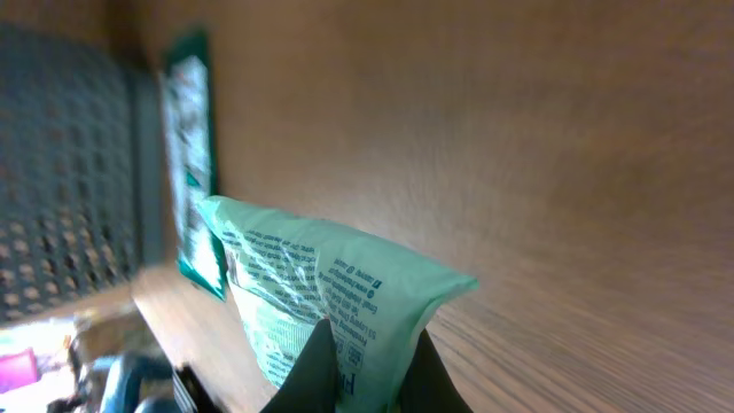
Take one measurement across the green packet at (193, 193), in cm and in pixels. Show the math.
Physical size: about 29.3 cm
Edge pixels: (182, 38), (201, 286)
Apparent size = sqrt((201 - 182)^2 + (286 - 38)^2) = 249 px
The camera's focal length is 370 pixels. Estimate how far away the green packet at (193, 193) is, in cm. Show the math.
Distance from the camera = focal length * physical size / apparent size = 370 * 29.3 / 249 = 43.5 cm
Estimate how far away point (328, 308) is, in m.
0.088
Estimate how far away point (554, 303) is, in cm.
16.8
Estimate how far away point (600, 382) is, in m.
0.158
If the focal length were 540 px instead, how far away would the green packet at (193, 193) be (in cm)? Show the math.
Distance from the camera = focal length * physical size / apparent size = 540 * 29.3 / 249 = 63.5 cm
